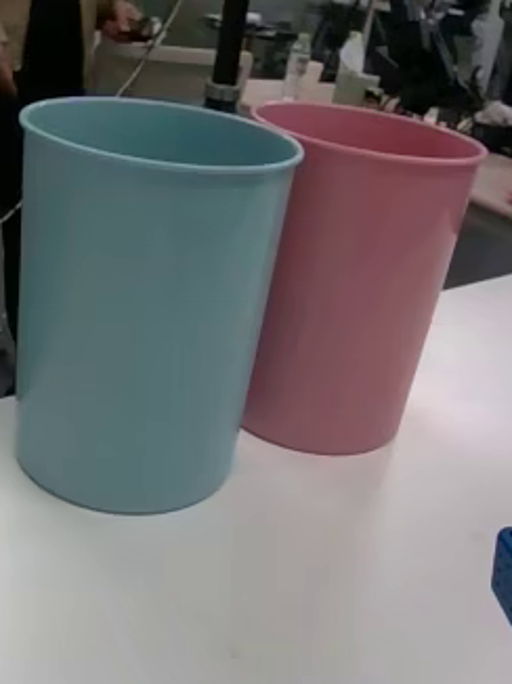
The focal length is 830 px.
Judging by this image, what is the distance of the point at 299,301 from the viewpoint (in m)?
0.555

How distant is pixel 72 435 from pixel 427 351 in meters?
0.422

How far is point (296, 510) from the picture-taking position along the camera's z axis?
54.0 cm

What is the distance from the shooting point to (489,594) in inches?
19.63

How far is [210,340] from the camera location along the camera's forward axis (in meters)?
0.466

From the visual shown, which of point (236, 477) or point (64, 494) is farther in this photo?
point (236, 477)

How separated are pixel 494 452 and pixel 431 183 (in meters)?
0.240

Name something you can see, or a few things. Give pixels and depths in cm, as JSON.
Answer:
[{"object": "light blue bin", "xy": [147, 298], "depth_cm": 43.7}, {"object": "pink bin", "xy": [355, 275], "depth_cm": 54.0}]

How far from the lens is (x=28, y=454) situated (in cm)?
51.3

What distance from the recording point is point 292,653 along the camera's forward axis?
0.429m

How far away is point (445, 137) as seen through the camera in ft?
2.029

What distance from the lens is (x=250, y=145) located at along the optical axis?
1.740ft

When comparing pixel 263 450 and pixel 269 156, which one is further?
pixel 263 450

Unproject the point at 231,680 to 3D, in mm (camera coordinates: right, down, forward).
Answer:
(-12, 166, 406)

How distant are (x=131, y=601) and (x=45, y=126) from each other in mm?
281

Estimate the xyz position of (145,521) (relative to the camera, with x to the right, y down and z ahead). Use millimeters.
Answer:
(-68, 110, 504)

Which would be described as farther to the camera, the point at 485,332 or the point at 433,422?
the point at 485,332

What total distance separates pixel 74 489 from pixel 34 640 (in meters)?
0.111
